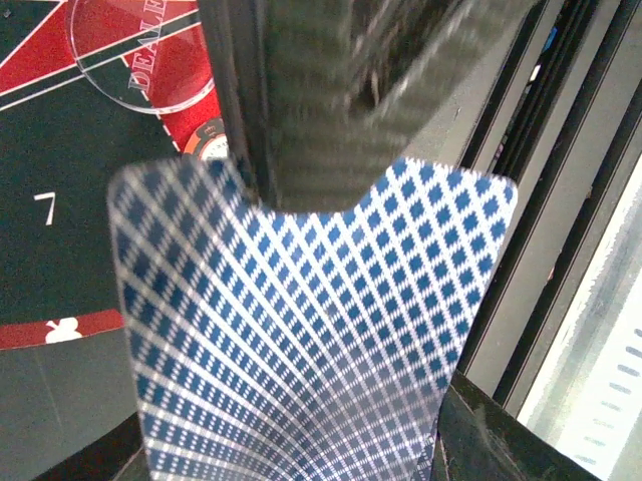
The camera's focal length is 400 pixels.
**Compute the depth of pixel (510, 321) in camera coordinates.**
8.1 in.

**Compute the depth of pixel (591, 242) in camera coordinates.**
8.2 in.

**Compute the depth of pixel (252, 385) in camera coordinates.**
2.7 in.

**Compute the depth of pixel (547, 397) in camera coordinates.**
8.4 in.

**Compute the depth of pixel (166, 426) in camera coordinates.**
2.5 in.

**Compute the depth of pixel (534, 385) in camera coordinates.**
8.3 in.

